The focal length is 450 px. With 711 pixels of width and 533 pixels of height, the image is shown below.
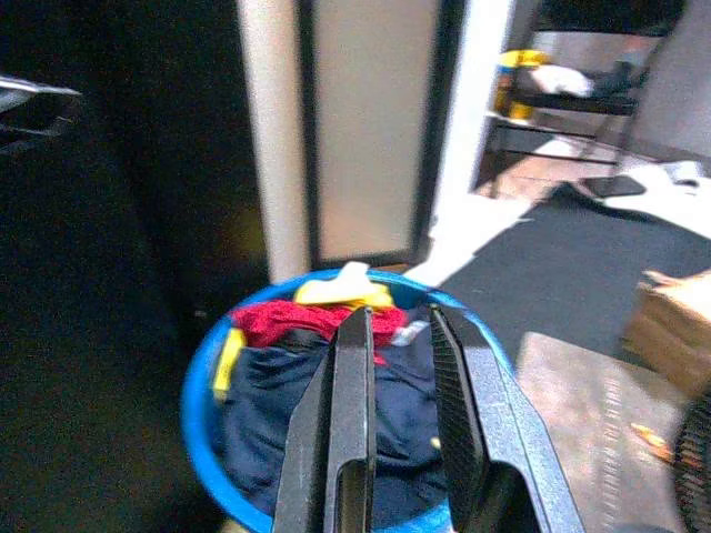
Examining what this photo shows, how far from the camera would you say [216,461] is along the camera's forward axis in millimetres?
369

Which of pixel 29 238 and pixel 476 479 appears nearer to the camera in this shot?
pixel 476 479

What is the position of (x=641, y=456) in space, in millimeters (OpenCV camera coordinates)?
(570, 383, 897)

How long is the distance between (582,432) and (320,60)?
0.934 meters

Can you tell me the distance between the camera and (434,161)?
45.34 inches

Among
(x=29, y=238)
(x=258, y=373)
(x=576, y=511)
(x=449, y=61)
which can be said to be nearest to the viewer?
(x=576, y=511)

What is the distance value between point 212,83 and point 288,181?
58.4 cm

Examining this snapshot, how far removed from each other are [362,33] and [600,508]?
3.290ft

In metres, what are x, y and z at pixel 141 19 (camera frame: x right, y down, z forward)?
(-0.146, -0.169, 0.317)

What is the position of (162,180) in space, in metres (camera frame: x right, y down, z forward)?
(-0.161, -0.070, 0.387)

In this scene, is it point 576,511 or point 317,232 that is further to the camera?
point 317,232

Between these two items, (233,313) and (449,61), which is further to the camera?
(449,61)

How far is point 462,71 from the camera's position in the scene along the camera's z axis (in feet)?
3.484

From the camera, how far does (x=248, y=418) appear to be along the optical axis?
1.336 feet

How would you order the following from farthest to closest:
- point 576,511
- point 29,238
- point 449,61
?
point 449,61
point 29,238
point 576,511

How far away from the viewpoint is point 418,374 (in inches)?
18.08

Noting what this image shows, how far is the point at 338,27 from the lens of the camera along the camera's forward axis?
0.902 m

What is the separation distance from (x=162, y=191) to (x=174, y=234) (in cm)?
4.7

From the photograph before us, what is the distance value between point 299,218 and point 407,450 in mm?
773

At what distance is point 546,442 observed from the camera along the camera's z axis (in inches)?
2.76

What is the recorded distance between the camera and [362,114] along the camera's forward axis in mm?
1022

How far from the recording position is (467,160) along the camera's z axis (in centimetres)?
128.1

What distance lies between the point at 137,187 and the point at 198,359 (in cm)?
17.0
